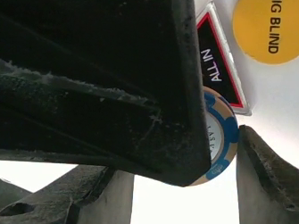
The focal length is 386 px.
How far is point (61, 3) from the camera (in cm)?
6.5
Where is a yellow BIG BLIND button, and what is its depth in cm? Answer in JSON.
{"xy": [275, 22], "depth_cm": 21.9}
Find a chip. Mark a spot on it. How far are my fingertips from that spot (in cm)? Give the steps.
Where the fingertips would meet: pixel (187, 132), depth ≈ 14.9 cm
Chip: pixel (223, 143), depth ≈ 14.3 cm
Forward = object depth - fingertip depth = 14.3 - 14.9 = -0.6 cm
Right of the fingertips ≈ 1.3 cm
Down from the fingertips ≈ 0.3 cm
Distance = sqrt(forward^2 + right^2 + down^2) = sqrt((-0.6)^2 + 1.3^2 + 0.3^2) = 1.5 cm
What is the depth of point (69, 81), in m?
0.07
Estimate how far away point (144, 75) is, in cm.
7.9
